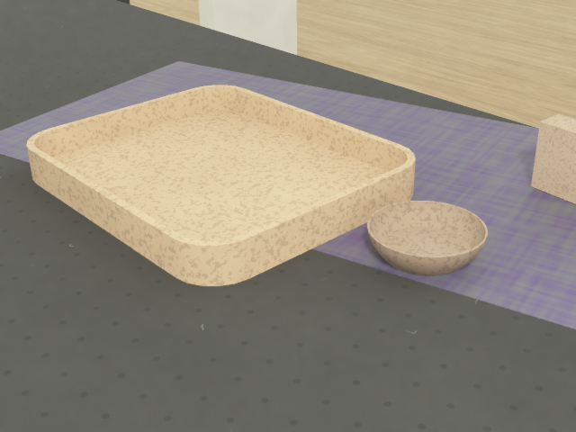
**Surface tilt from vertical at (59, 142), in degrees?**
0

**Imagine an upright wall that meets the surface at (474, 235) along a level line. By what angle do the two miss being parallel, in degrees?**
29

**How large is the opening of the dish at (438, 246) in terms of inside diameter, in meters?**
0.058

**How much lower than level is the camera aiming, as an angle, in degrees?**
28

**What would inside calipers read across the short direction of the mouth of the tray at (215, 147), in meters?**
0.157

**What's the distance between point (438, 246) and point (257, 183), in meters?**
0.123

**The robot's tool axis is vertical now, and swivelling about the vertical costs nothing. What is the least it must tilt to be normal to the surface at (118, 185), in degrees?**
0

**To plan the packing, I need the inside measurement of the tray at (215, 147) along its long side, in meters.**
0.192

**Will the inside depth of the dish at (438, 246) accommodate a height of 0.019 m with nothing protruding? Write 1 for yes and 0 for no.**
0

